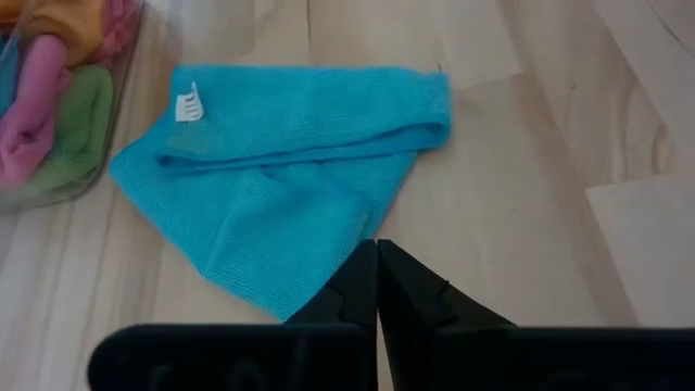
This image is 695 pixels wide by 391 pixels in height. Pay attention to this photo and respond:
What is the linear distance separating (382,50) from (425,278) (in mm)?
210

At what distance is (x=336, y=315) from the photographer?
6.1 cm

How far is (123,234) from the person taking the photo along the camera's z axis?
0.803 feet

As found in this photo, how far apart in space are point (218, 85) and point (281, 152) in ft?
0.26

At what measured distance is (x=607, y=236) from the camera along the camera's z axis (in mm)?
167

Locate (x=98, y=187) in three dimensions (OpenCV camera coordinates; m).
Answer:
(-0.195, -0.009, 0.269)

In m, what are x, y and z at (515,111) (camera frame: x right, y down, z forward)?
(0.096, -0.051, 0.204)

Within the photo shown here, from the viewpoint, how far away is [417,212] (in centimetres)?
19.6

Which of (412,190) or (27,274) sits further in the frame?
(27,274)

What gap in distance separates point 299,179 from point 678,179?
194 millimetres

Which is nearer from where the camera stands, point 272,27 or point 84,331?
point 84,331

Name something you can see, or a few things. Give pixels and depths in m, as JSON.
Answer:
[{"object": "small white sewn-in tag", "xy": [189, 105], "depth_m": 0.246}, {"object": "sky blue towel", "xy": [276, 163], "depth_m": 0.220}]

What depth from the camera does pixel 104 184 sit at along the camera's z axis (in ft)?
0.88

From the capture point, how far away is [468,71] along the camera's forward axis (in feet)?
0.73

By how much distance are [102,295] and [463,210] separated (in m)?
0.23

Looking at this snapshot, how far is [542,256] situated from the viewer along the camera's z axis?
0.17 m

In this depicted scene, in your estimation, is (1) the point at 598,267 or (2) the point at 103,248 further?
(2) the point at 103,248

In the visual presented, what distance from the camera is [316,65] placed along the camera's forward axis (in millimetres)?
258
